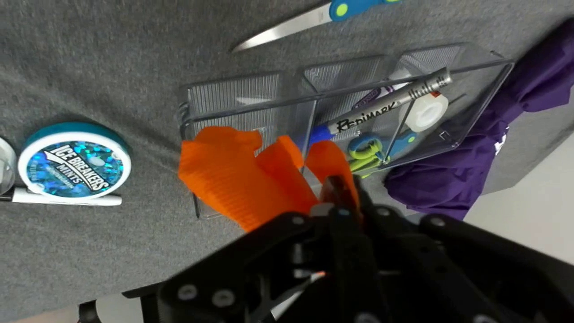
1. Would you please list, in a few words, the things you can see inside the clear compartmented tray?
Marker pens, green-and-blue-handled item, white round item
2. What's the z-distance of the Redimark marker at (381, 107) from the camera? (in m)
0.310 m
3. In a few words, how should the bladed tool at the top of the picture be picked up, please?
By its handle, avoiding the blade
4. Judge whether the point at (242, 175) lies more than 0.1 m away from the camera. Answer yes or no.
yes
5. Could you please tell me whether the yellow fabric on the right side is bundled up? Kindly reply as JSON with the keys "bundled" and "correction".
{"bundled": true, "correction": "The fabric on the right is purple, not yellow."}
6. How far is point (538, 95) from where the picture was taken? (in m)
0.443 m
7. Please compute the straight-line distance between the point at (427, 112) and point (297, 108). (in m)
0.186 m
